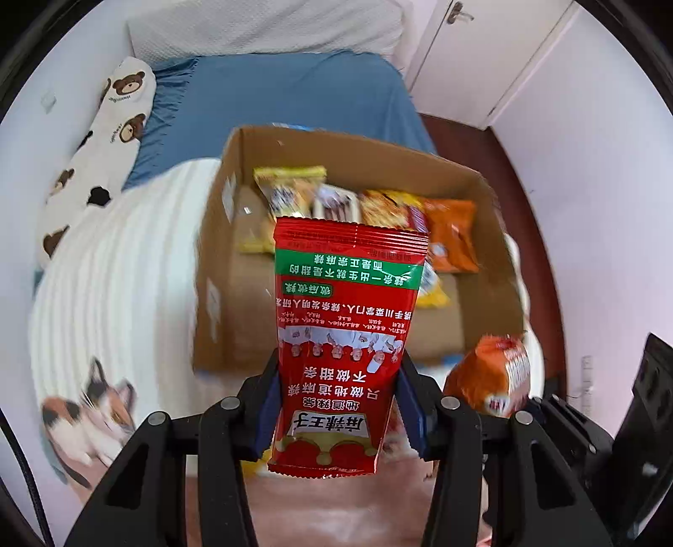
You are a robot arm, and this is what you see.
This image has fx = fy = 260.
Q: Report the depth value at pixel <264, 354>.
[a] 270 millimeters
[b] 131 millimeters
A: [a] 270 millimeters
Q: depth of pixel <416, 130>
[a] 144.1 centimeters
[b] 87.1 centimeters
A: [b] 87.1 centimeters
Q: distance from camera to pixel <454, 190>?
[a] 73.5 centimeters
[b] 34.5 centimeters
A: [b] 34.5 centimeters
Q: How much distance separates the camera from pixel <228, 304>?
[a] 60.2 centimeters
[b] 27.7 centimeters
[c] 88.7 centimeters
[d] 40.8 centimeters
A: [b] 27.7 centimeters
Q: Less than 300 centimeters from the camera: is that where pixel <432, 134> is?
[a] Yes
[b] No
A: [a] Yes
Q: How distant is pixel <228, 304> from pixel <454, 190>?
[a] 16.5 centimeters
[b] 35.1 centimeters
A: [b] 35.1 centimeters
